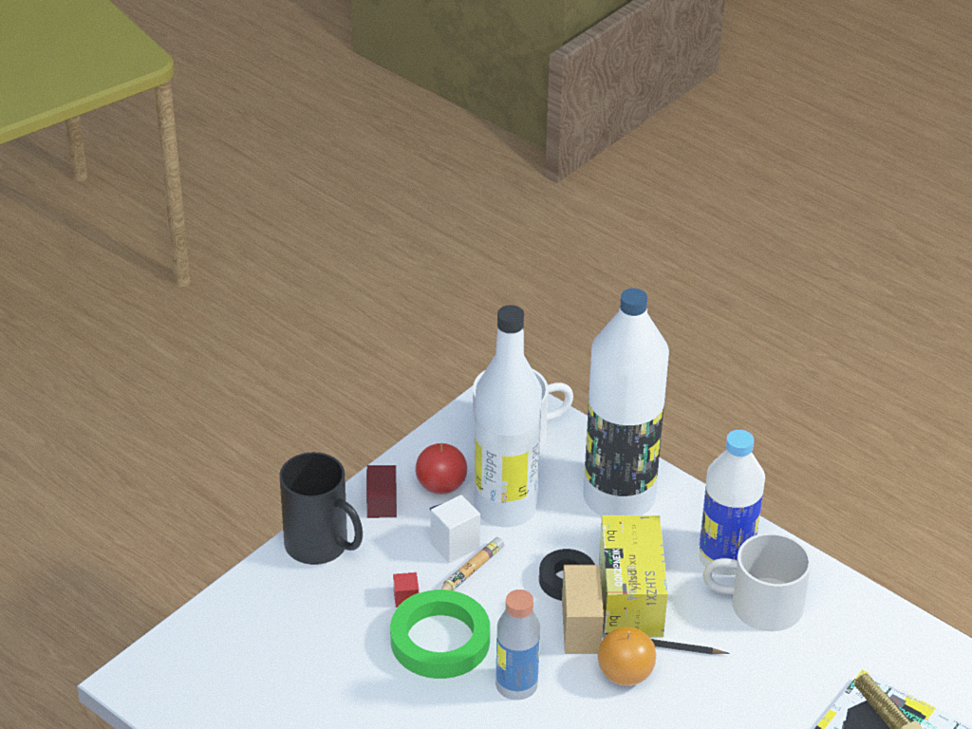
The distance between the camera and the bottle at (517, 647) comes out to 2.4 m.
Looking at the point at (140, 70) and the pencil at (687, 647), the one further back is the point at (140, 70).
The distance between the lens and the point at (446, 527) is 2.6 m.
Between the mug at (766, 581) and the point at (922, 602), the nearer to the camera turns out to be the mug at (766, 581).
